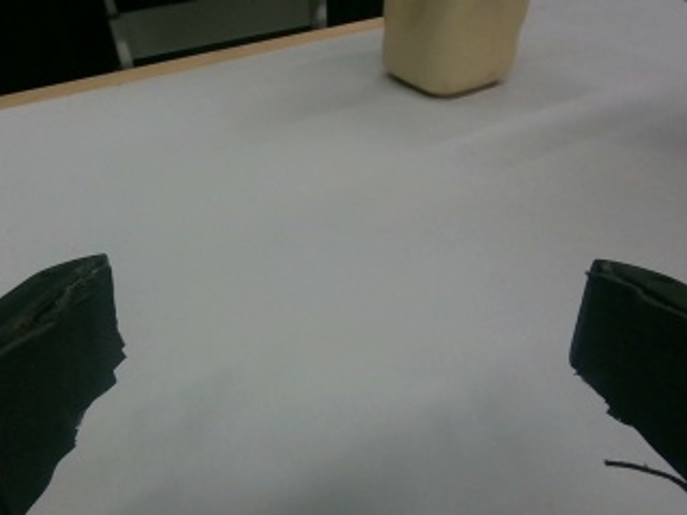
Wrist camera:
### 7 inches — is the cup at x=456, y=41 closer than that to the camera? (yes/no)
No.

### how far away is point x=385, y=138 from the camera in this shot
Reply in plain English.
12.3 inches or so.

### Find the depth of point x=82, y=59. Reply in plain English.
It's roughly 56.0 inches from the lens.

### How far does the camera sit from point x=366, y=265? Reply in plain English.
The depth is 8.6 inches.

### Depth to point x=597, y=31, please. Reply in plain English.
The depth is 18.8 inches.

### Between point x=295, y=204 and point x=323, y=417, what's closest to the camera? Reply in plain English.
Point x=323, y=417 is nearer the lens.

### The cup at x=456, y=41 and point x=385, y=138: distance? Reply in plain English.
The distance is about 3.4 inches.

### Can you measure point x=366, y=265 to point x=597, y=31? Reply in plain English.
Looks like 16.5 inches.

